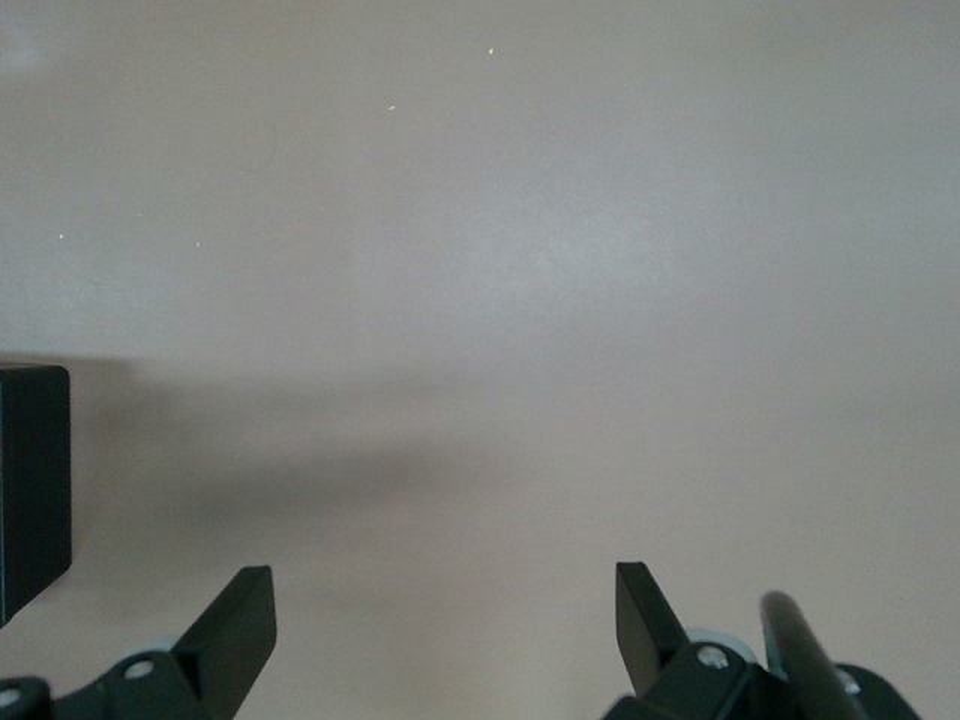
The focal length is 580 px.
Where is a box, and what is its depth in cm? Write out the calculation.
Location: (30, 480)
Edges: (35, 596), (36, 366)
Span in the image = √((36 - 35)² + (596 - 366)²) = 230 px
True span ≈ 21.6 cm
Depth = focal length · true span / span in the image = 580 · 21.6 / 230 = 54.5 cm
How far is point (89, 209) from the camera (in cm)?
58.3
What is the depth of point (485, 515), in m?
0.622
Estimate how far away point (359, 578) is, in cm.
62.5
